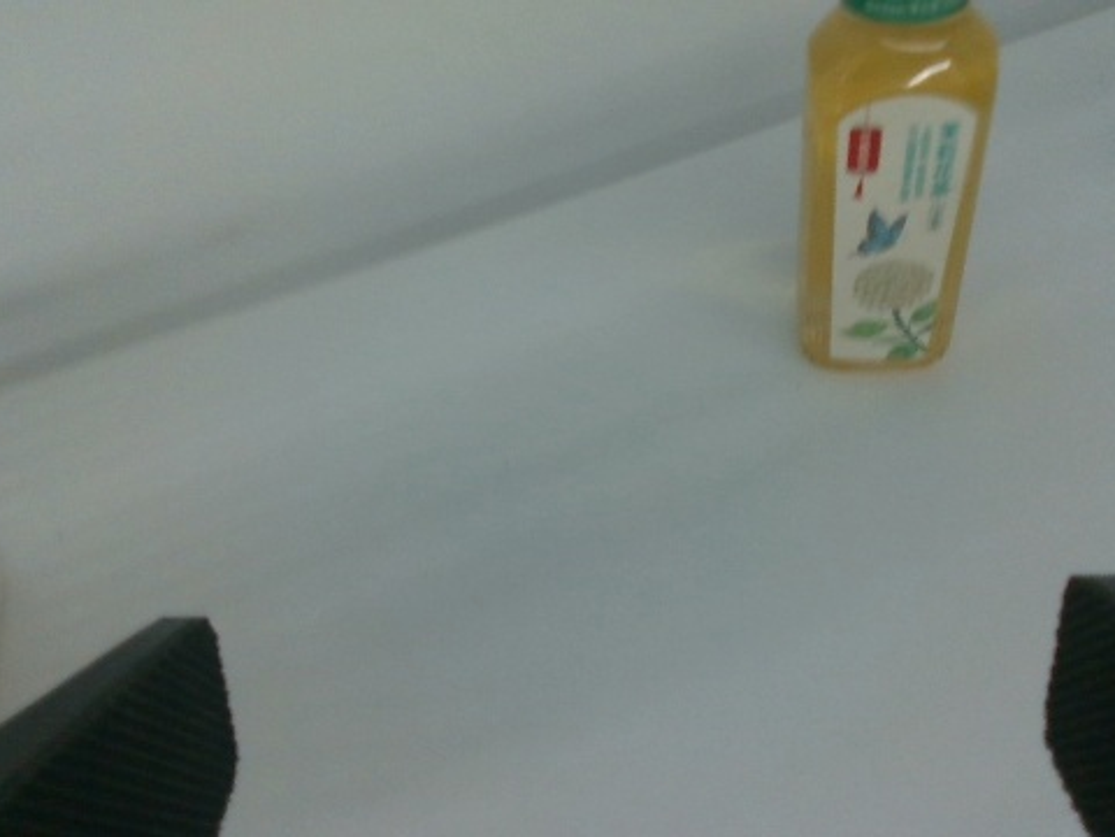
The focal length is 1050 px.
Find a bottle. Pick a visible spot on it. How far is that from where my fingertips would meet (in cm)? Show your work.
Where the fingertips would meet: at (637, 677), depth ≈ 11.9 cm
Bottle: at (902, 56), depth ≈ 32.9 cm
Ahead = object depth - fingertip depth = 32.9 - 11.9 = 21.0 cm
Right of the fingertips ≈ 8.9 cm
Down from the fingertips ≈ -14.3 cm
Straight-line distance = sqrt(ahead^2 + right^2 + down^2) = sqrt(21.0^2 + 8.9^2 + (-14.3)^2) = 26.9 cm
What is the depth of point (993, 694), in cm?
33.8
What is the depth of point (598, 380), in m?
0.447
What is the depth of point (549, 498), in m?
0.407
